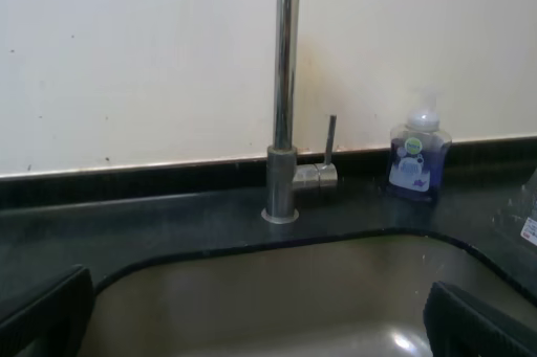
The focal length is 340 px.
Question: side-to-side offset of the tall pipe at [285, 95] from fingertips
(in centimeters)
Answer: right by 2.6 cm

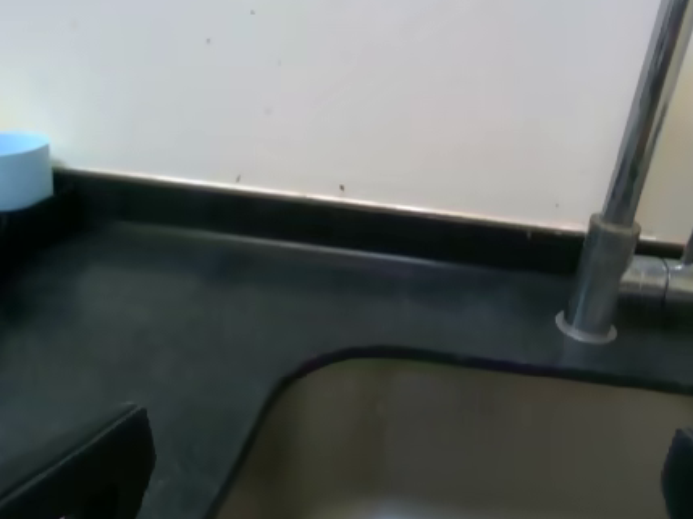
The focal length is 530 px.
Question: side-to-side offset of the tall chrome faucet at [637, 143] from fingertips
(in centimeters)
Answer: right by 16.1 cm

